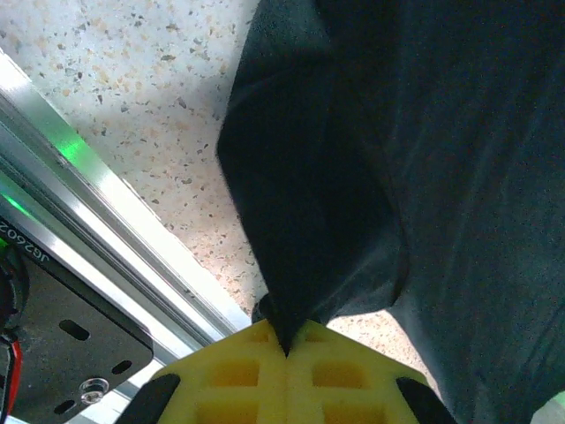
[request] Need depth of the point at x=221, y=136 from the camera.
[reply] 15.0 cm
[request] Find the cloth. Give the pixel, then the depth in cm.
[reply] x=352, y=177, 17.5 cm
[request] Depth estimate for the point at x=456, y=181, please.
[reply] 20.5 cm
